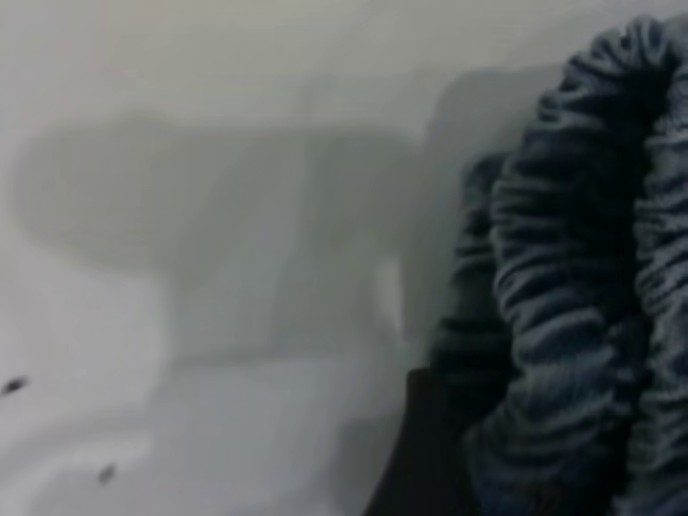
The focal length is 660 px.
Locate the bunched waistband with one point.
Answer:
(581, 302)

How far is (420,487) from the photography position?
0.285 ft

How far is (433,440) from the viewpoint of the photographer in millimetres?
99

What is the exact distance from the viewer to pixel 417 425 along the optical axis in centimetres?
10.4

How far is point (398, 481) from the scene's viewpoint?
0.089 metres
